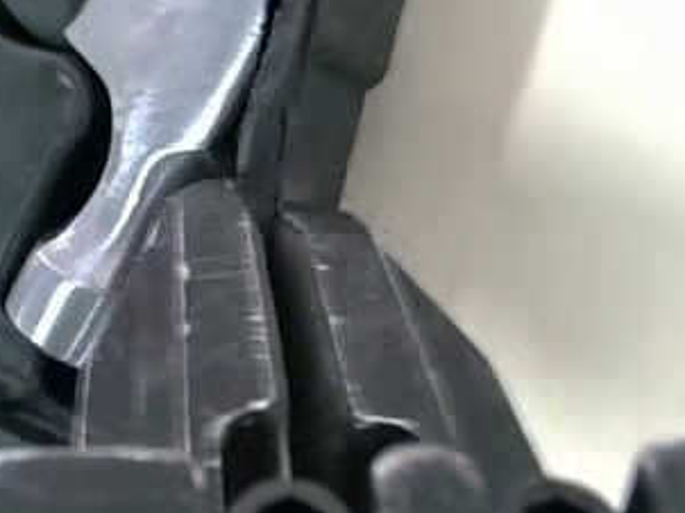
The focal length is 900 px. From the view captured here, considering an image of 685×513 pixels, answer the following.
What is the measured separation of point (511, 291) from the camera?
0.121 meters

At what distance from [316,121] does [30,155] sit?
1.87 inches

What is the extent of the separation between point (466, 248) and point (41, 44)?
0.069 m

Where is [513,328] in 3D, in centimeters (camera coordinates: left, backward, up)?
(-2.1, -12.0, -0.9)

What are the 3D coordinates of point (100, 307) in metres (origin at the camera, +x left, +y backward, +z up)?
(0.030, -0.110, -0.006)

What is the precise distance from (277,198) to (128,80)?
0.027 metres

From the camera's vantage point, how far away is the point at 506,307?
0.121 meters

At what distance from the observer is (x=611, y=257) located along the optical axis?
0.382 ft

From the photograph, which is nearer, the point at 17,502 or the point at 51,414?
the point at 17,502

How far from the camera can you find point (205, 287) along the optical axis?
7.4 centimetres

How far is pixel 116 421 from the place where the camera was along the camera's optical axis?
0.201 ft

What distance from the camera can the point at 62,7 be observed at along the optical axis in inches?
4.85

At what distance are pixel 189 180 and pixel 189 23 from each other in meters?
0.019

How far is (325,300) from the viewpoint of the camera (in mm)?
75

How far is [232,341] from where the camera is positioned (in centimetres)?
6.7

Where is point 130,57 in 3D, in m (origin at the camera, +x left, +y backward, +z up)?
(0.027, -0.111, 0.026)

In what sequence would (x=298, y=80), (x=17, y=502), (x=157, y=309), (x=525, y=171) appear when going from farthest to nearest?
(x=525, y=171)
(x=298, y=80)
(x=157, y=309)
(x=17, y=502)

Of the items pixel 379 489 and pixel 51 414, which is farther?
pixel 51 414

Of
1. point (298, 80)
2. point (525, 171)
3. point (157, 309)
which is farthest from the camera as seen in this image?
point (525, 171)

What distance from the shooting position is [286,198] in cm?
10.1

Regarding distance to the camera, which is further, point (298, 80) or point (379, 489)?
point (298, 80)
